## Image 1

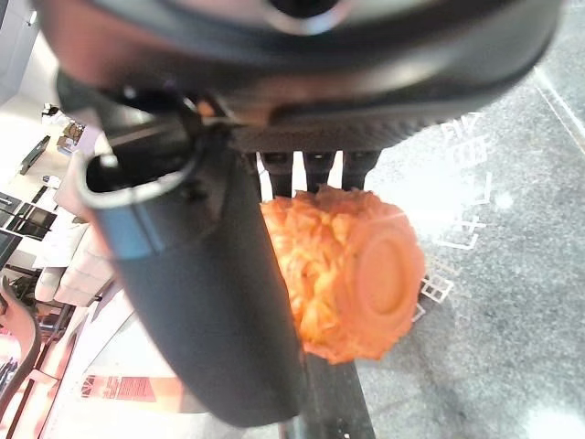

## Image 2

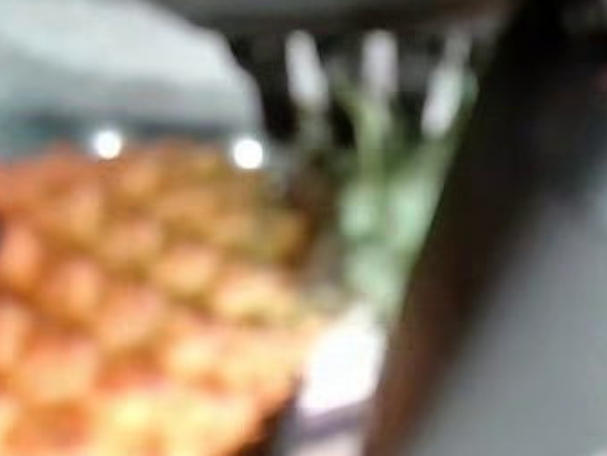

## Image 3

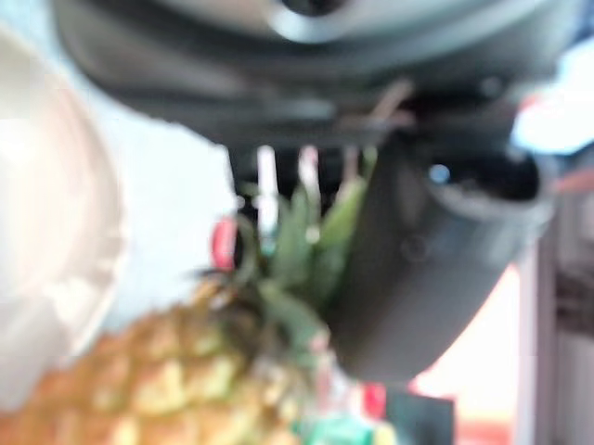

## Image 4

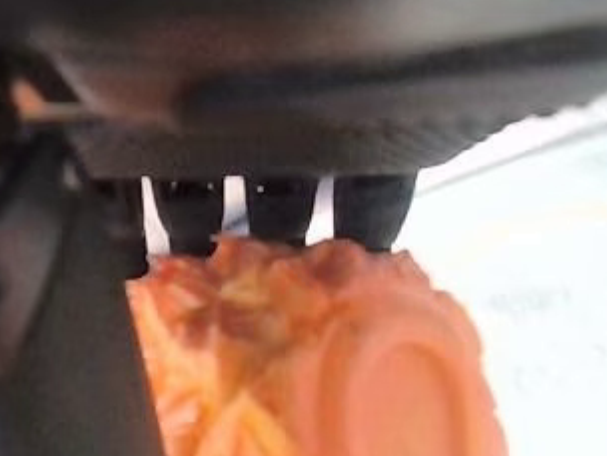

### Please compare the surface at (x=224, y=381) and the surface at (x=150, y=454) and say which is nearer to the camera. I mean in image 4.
surface at (x=150, y=454)

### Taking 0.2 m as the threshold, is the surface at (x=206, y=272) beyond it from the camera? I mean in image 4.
no

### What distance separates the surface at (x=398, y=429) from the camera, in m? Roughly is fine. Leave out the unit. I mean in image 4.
0.09

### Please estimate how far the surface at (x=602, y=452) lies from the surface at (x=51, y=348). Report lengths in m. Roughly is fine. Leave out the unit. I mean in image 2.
0.10

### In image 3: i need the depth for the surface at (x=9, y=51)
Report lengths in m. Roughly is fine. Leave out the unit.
0.14

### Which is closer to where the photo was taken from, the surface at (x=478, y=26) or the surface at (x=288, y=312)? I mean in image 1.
surface at (x=478, y=26)

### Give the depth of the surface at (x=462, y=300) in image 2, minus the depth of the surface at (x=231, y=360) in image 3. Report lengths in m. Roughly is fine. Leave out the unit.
-0.02

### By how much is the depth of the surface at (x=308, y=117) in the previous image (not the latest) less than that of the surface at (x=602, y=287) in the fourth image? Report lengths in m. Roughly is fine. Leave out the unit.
0.09

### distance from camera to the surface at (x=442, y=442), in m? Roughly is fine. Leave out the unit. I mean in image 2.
0.07

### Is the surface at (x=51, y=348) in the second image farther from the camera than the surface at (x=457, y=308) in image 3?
yes

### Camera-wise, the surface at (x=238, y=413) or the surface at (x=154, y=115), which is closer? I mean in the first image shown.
surface at (x=154, y=115)

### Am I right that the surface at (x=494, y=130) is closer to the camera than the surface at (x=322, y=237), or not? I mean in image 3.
yes

